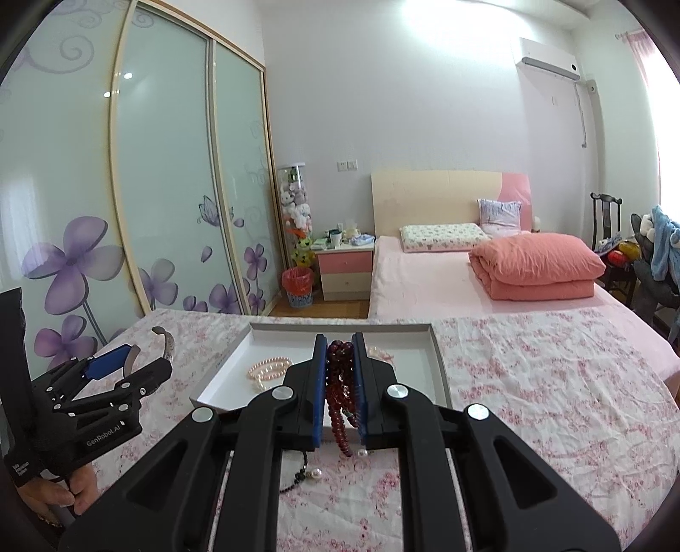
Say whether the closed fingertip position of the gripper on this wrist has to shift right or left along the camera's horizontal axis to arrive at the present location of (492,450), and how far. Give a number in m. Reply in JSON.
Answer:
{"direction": "right", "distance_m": 0.038}

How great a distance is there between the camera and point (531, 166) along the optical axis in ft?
5.940

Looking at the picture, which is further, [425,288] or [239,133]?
[239,133]

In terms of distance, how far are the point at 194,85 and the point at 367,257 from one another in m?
1.770

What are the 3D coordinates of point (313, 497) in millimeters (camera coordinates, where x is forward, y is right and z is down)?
(188, -25, 217)

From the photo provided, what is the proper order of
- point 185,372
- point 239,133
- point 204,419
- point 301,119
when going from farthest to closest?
point 301,119, point 239,133, point 185,372, point 204,419

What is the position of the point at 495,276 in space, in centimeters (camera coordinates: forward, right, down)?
(108.1, 73.4, 0.2)

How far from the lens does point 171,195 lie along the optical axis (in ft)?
3.615

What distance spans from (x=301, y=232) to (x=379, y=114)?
1253 millimetres

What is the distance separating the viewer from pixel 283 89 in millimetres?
1962

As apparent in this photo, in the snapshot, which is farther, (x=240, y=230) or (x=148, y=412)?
(x=240, y=230)

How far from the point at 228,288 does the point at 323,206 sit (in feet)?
3.787

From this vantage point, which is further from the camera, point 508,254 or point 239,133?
point 239,133

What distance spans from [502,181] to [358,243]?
1.417 meters

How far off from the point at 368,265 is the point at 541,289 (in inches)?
52.06

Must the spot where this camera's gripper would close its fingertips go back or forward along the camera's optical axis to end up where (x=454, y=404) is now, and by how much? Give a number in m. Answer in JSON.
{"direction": "forward", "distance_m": 0.151}

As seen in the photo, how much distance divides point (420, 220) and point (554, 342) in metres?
1.908

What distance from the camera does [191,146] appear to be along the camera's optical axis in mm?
1212

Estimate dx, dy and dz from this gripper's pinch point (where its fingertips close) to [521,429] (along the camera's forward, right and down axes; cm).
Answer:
(8.3, 21.3, 14.4)

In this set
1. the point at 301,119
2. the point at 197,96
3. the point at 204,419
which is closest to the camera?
the point at 204,419

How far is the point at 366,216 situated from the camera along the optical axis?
2.279 metres

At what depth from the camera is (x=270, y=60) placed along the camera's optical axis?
1851 mm

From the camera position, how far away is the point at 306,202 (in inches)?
86.07

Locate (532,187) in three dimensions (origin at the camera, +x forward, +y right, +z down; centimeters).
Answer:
(187.9, 182.3, -83.9)

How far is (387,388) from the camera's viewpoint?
76 mm

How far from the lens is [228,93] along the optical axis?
144.0cm

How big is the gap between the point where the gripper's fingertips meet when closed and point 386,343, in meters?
0.306
